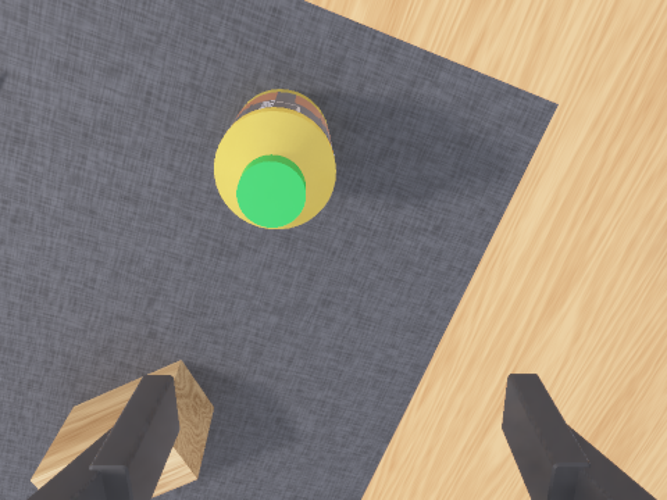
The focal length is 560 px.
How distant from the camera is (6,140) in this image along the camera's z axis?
1.159ft

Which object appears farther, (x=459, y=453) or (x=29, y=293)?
(x=459, y=453)

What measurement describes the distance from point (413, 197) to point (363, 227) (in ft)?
0.129

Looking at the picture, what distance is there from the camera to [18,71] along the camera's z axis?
33.8 cm

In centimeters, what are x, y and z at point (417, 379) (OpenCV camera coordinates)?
(6.6, 10.1, 43.7)

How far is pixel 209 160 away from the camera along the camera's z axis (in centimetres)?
36.4

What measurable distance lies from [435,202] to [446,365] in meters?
0.135

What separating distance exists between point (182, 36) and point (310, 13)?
7.7cm

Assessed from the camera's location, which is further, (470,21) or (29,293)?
(29,293)

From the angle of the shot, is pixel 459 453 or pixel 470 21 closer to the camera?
pixel 470 21

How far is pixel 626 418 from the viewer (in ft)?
1.519

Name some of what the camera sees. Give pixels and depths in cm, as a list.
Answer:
- bottle (277, 161): 23.9 cm

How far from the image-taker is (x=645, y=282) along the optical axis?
1.359 feet

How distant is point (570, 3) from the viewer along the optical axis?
0.337m

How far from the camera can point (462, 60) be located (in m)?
0.347

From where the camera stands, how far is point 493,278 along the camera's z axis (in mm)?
407

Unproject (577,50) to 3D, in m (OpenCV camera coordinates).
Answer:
(0.153, -0.125, 0.348)

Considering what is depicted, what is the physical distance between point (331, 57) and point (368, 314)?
0.594 ft
